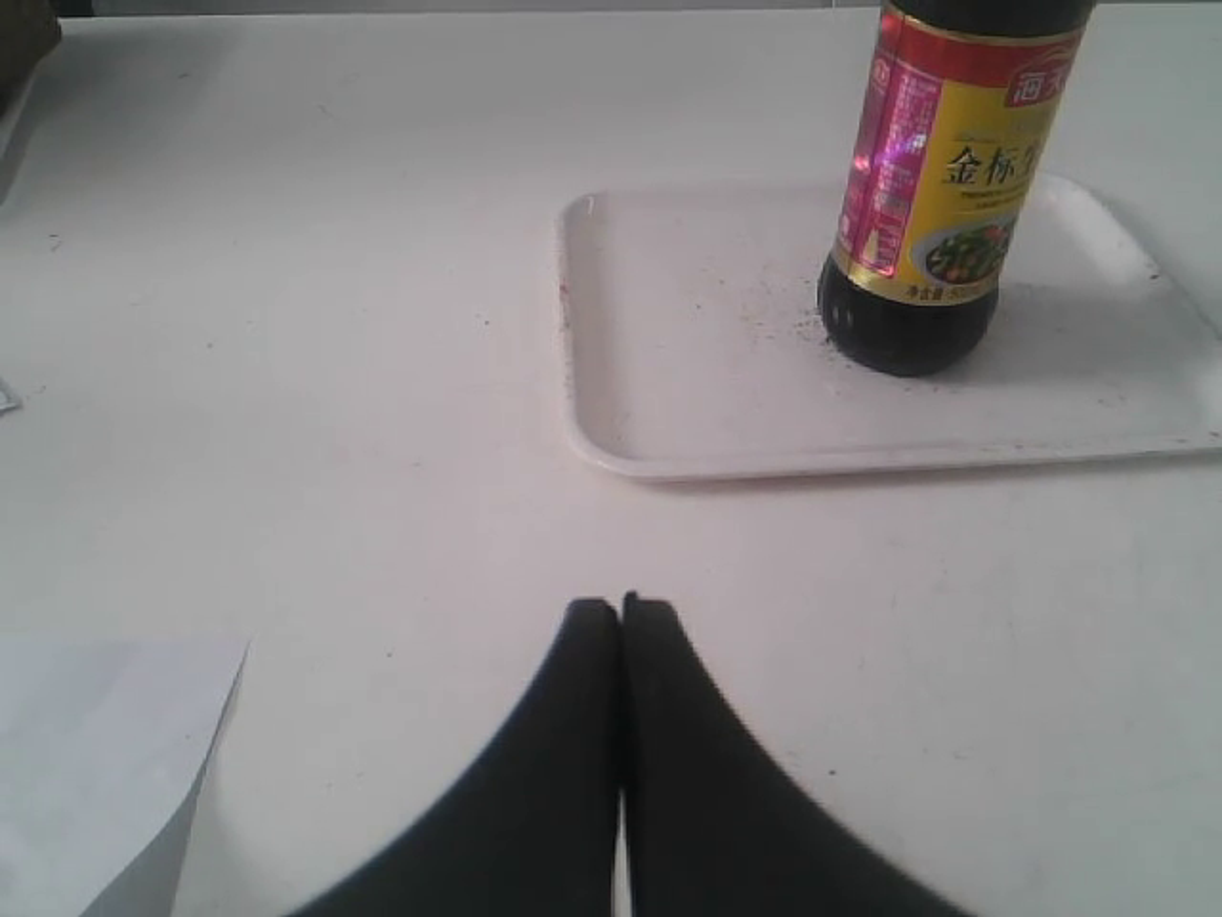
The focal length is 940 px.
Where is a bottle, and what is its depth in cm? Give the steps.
Location: (946, 182)
Opposite edges: (856, 143), (1023, 198)
Span in pixels = sqrt((1023 - 856)^2 + (198 - 143)^2) = 176 px
Actual span: about 5.8 cm
Depth = focal length * actual span / span in pixels = 940 * 5.8 / 176 = 31.0 cm
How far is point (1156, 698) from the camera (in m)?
0.266
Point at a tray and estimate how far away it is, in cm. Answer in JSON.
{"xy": [667, 362], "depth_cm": 37.5}
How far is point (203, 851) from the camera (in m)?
0.235
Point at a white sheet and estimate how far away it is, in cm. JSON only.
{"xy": [96, 767], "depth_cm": 25.2}
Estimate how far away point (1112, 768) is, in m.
0.251
